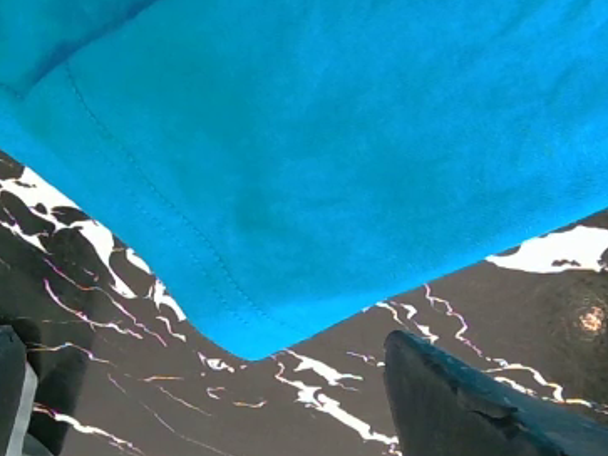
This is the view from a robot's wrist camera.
How far off are the gripper fingertips from the teal-blue soft cloth t-shirt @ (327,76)? A rough figure will do.
Answer: 3 in
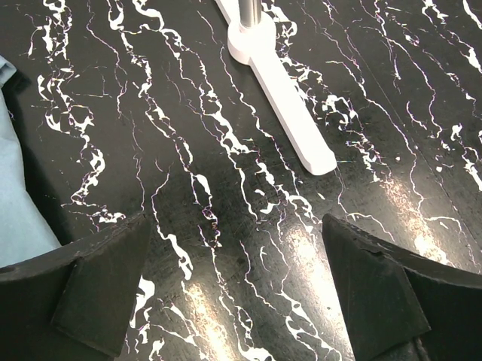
How far off are the gripper fingertips from the teal cloth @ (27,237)?
[A] 7 in
[B] 5 in
[C] 10 in
[D] 15 in
Answer: C
